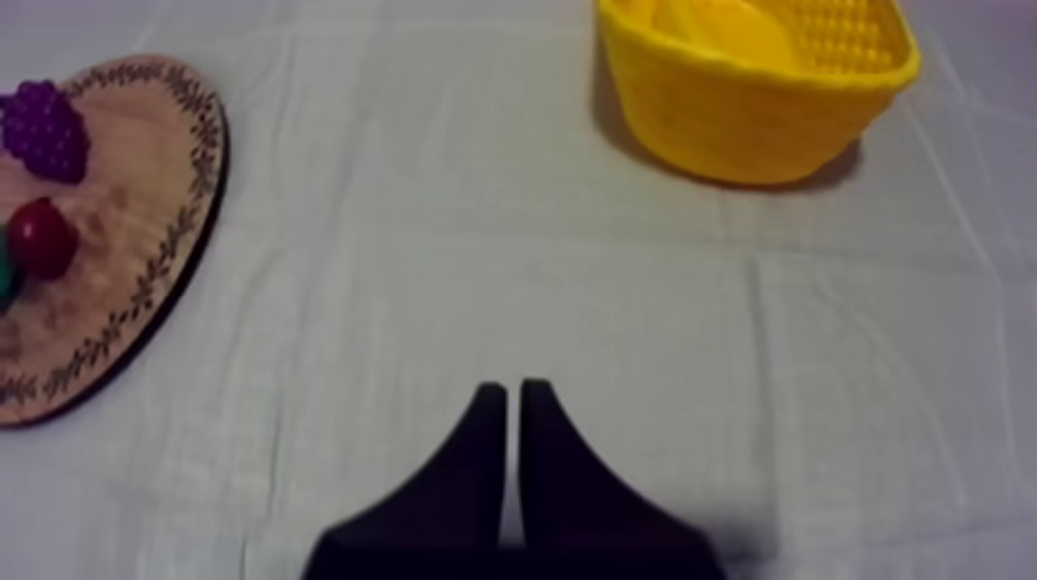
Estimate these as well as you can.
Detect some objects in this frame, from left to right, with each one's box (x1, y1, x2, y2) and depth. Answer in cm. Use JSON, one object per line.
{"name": "round wooden board", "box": [0, 56, 228, 426], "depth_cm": 31.8}
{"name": "purple toy grapes", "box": [0, 80, 90, 185], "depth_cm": 31.0}
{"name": "red toy fruit", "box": [6, 197, 79, 281], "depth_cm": 28.0}
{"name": "yellow plastic basket", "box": [597, 0, 921, 184], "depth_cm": 25.5}

